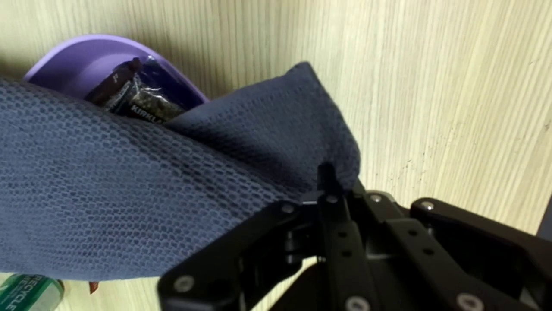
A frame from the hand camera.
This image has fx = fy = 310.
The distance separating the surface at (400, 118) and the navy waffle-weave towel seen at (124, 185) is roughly 225mm.
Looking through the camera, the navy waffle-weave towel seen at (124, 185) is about 175mm away.
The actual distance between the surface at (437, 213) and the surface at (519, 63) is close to 226mm.
